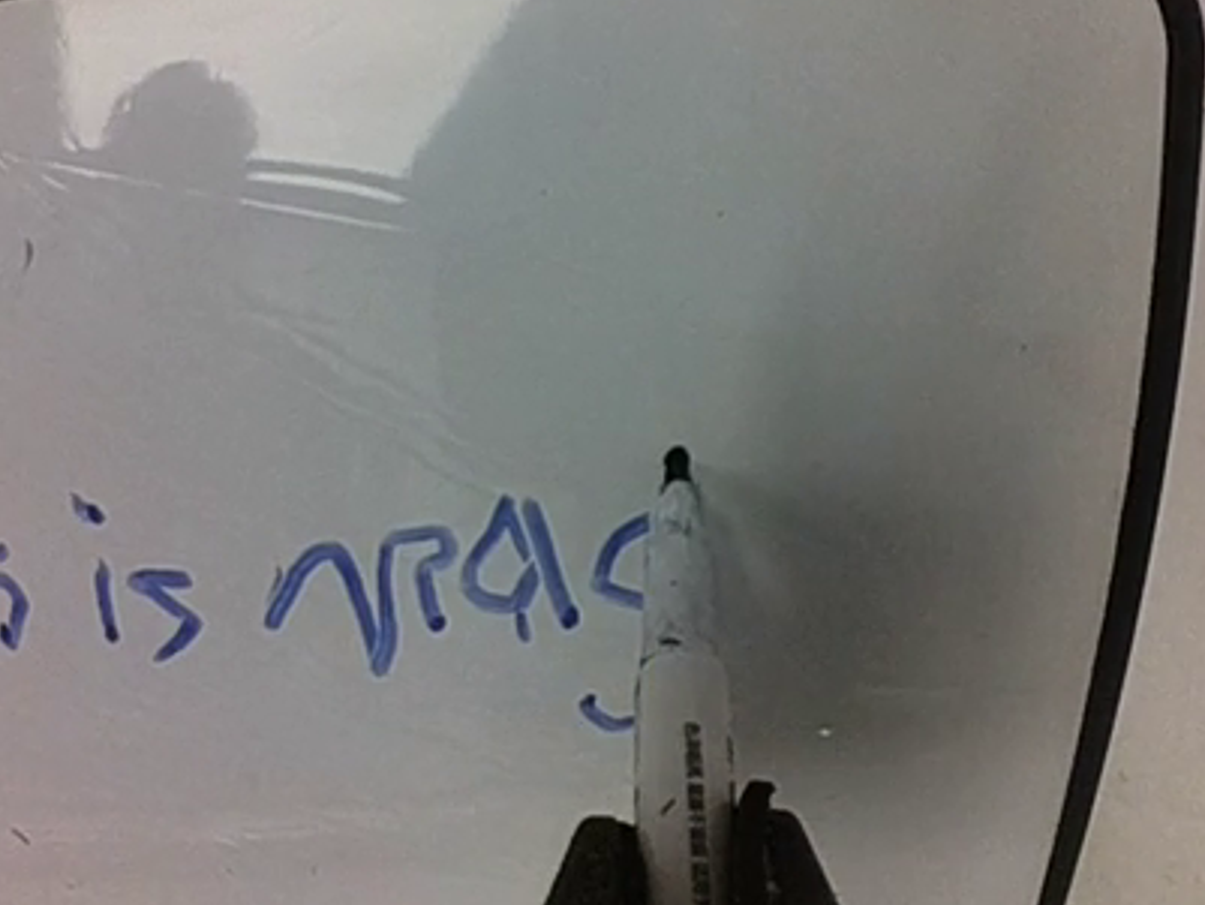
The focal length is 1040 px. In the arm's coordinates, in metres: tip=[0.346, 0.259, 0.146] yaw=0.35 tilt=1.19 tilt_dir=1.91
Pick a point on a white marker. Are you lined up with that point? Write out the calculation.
White marker: at (680, 668)
Going straight down, the gripper lands at: (704, 861)
Gap right in the image ≈ -0.003 m
Gap up in the image ≈ 0.019 m
Image right, in the arm's axes = (cos(yaw), sin(yaw)) = (cos(0.35), sin(0.35)) = (0.939, 0.343)
Image up, in the arm's axes = (-sin(yaw), cos(yaw)) = (-0.343, 0.939)
Move = gap right · image right + gap up · image up = -0.003 · (0.939, 0.343) + 0.019 · (-0.343, 0.939) = (-0.009, 0.017) m
Goal = tip + move = (0.346, 0.259) + (-0.009, 0.017) = (0.337, 0.276) m
Length of the move = √((-0.009)² + 0.017²) = 0.019 m
Lined up (within 0.02 m)? 0.019 < 0.02, so yes
